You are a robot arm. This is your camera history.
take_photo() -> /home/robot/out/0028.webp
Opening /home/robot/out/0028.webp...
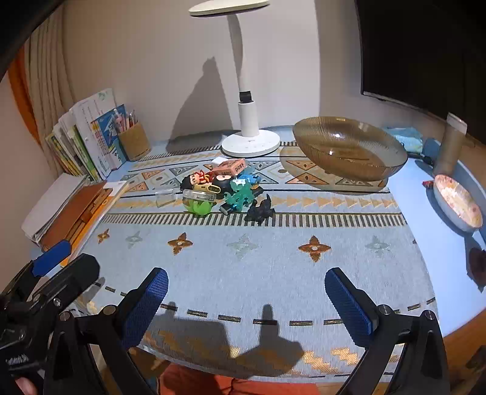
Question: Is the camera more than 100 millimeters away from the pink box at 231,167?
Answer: Yes.

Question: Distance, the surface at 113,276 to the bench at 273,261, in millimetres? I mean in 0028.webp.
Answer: 262

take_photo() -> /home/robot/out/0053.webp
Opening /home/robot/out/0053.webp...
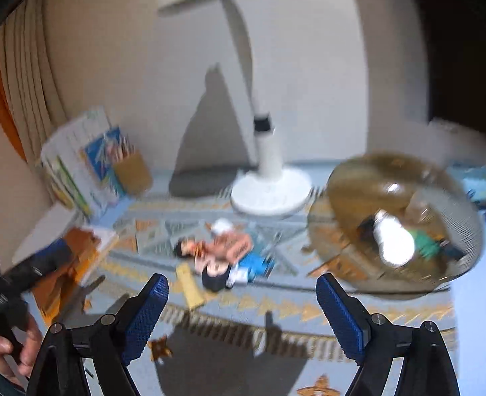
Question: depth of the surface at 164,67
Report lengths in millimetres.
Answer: 402

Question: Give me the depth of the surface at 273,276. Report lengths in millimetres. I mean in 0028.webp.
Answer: 225

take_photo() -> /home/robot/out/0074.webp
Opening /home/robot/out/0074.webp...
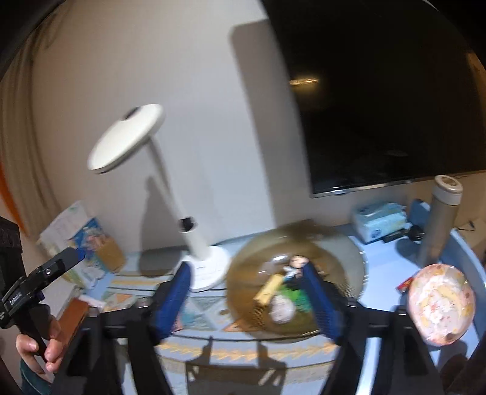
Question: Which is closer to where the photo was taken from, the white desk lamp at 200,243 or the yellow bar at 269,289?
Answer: yellow bar

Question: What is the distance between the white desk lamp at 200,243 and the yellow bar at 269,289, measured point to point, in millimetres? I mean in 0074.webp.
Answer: 225

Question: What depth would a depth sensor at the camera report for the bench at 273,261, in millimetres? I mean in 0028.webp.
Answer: 241

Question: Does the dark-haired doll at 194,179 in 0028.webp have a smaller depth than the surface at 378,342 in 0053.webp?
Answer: No.

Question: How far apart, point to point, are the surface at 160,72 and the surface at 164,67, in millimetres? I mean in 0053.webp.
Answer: 19

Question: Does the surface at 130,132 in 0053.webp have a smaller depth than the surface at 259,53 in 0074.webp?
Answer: No.

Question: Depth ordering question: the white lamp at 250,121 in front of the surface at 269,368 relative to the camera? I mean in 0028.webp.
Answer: No.

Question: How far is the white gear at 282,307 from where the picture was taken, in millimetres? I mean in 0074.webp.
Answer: 295

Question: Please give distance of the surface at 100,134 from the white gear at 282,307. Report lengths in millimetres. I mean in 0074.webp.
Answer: 665

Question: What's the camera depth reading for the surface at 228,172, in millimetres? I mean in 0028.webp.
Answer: 342

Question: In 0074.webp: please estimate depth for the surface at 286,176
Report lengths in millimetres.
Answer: 440

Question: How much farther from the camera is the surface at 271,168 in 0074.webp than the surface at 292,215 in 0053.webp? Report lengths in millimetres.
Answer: 84

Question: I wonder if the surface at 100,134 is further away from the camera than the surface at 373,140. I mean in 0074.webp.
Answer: Yes.

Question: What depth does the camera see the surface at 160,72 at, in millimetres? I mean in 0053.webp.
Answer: 414

